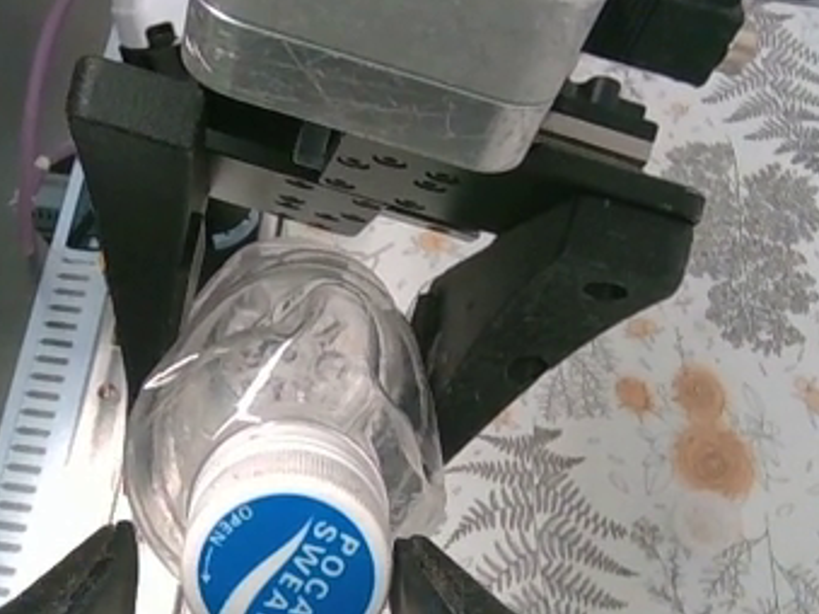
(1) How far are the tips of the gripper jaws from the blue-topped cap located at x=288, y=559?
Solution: 0.8 in
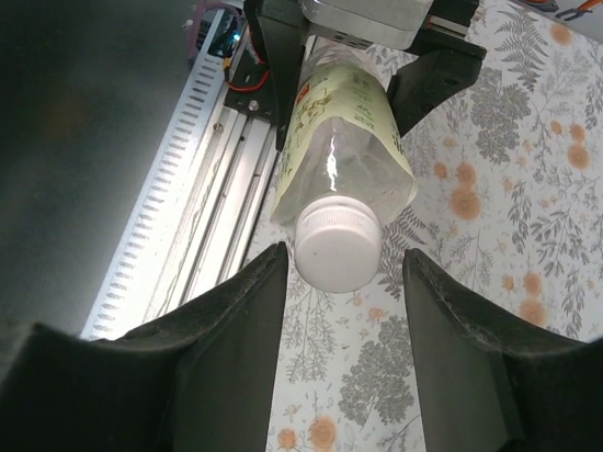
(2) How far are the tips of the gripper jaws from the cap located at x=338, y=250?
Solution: 0.3 in
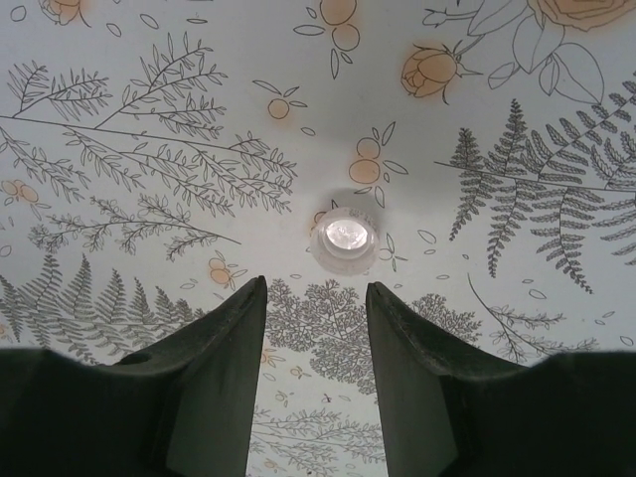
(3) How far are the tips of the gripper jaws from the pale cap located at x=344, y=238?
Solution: 1.5 in
